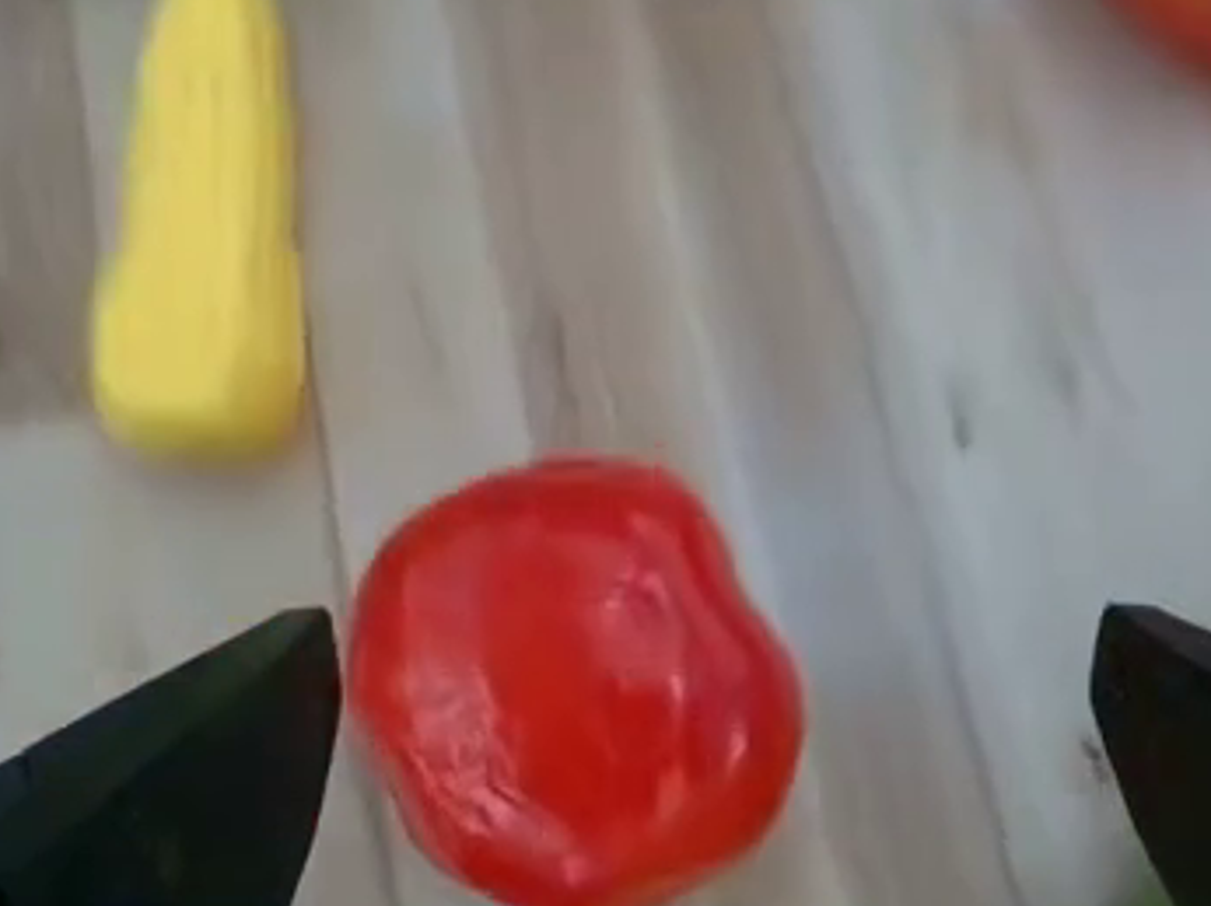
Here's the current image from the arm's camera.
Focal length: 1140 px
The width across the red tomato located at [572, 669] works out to 2.6 inches.
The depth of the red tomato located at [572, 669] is 7.1 inches.
